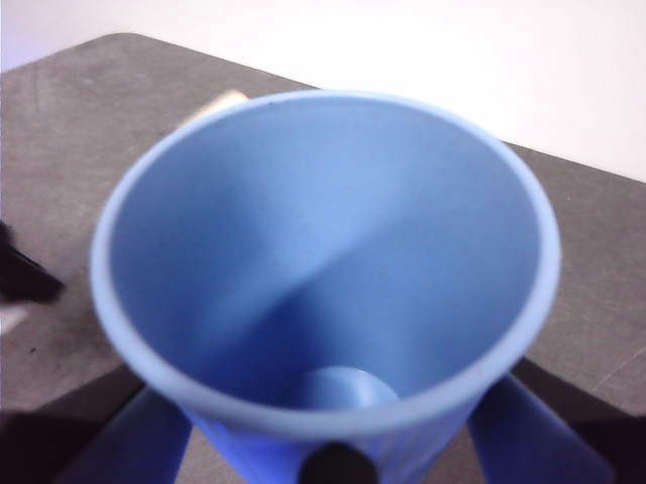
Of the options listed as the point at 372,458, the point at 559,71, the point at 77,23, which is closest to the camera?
the point at 372,458

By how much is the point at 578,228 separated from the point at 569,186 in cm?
10.2

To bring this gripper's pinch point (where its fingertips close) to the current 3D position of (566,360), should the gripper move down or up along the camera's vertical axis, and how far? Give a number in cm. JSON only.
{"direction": "down", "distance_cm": 9.3}

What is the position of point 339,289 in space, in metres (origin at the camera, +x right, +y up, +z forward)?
(0.003, -0.015, 0.139)

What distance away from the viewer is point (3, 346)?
40.0 cm

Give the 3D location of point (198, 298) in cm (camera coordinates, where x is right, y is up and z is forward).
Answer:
(-3.1, -1.4, 10.7)

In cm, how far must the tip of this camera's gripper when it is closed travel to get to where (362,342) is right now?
2.0

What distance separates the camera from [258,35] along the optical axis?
810 mm

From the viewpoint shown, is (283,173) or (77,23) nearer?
(283,173)

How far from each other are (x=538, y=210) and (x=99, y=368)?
0.412 m

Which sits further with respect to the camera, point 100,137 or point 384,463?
point 100,137

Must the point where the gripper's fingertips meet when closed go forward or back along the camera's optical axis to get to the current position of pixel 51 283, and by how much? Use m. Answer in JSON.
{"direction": "forward", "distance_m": 0.237}

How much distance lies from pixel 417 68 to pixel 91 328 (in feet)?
1.938

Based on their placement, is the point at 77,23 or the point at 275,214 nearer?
the point at 275,214

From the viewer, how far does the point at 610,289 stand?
53.0 cm

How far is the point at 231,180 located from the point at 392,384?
0.187 feet

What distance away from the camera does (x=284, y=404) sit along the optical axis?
0.274ft

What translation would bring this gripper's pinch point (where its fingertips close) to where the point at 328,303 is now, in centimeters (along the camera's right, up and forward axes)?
(-0.1, 0.6, 0.9)

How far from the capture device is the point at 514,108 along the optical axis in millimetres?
706

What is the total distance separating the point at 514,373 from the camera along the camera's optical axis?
0.290 feet

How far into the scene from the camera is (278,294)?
134 mm

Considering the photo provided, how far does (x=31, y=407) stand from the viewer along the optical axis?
0.362m

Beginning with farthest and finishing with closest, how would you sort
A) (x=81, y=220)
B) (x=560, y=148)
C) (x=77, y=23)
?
(x=77, y=23) → (x=560, y=148) → (x=81, y=220)

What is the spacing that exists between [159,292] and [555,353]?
0.459 meters

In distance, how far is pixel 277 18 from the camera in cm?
77.5

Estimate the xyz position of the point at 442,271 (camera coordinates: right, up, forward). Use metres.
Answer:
(0.027, -0.008, 0.110)
